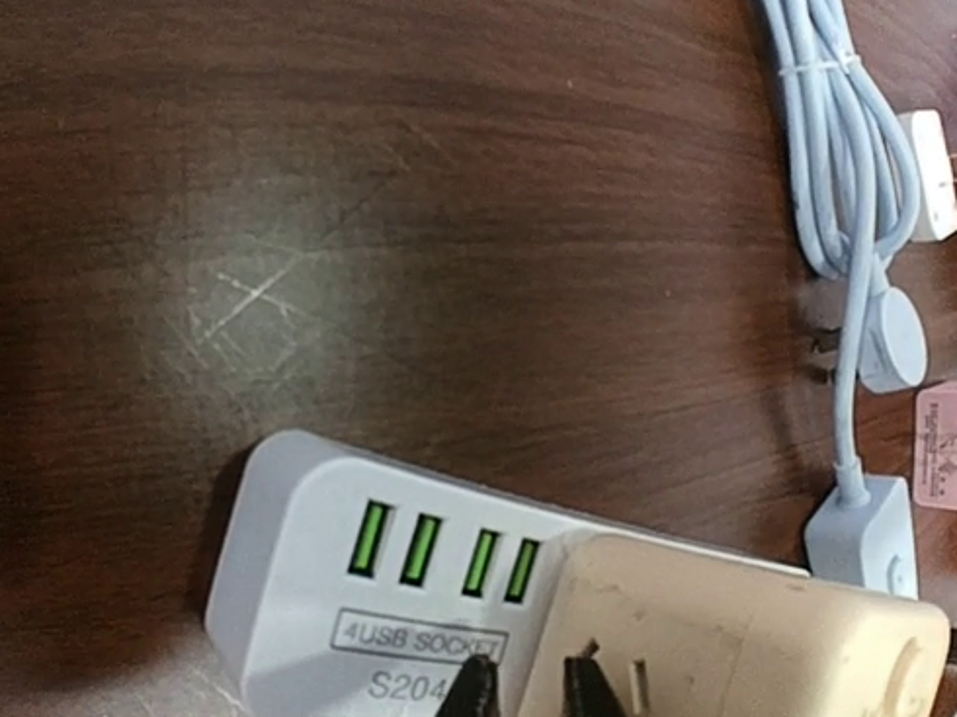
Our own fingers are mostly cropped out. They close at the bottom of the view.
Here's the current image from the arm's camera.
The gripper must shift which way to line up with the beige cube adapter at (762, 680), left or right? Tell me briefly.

Right, I think.

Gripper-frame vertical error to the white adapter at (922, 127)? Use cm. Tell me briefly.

7 cm up.

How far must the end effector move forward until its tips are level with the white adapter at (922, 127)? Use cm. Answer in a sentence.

The white adapter at (922, 127) is 23 cm ahead.

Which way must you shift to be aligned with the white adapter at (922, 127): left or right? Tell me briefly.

Looks like right.

